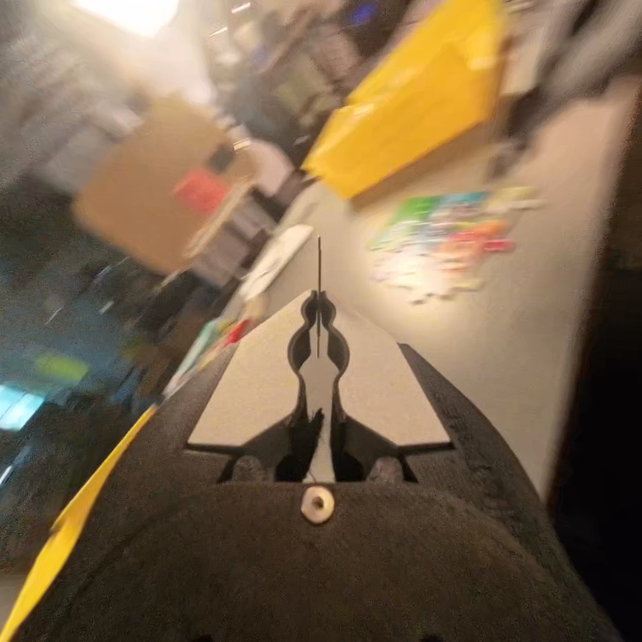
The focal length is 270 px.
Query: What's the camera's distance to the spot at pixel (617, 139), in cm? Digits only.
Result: 21.3
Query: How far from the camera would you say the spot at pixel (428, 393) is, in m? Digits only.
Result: 0.078
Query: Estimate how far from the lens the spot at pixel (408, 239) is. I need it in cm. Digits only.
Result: 33.8
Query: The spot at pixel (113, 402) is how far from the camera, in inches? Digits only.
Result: 147.5
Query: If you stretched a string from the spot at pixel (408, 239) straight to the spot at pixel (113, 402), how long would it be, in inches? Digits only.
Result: 185.2
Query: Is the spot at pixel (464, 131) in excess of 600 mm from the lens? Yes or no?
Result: no
